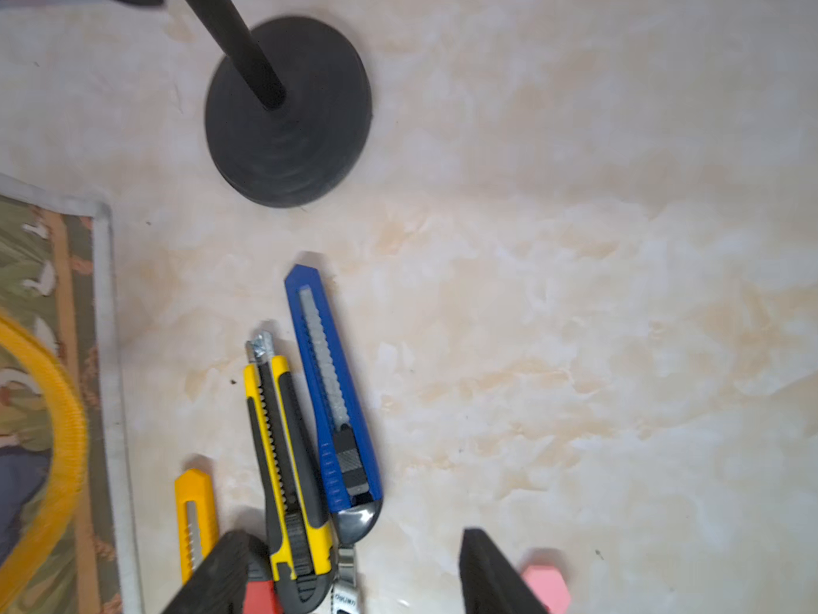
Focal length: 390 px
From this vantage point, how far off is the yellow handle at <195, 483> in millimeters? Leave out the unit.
260
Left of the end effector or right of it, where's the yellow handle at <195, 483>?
left
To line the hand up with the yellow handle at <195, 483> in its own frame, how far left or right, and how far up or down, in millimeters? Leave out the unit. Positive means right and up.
[-105, -110]
